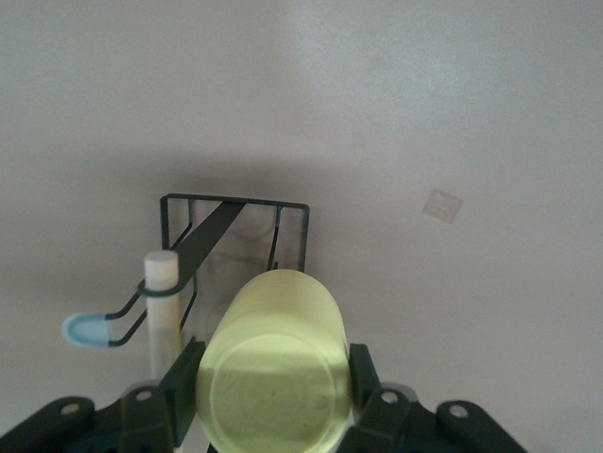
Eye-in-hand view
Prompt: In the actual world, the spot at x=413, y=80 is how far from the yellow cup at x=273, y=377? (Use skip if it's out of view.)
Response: About 252 millimeters apart.

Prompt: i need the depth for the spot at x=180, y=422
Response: The depth is 122 millimeters.

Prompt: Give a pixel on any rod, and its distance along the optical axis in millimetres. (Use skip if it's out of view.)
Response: x=162, y=282, 184 millimeters

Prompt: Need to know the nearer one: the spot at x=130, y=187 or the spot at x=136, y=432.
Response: The spot at x=136, y=432 is nearer the lens.

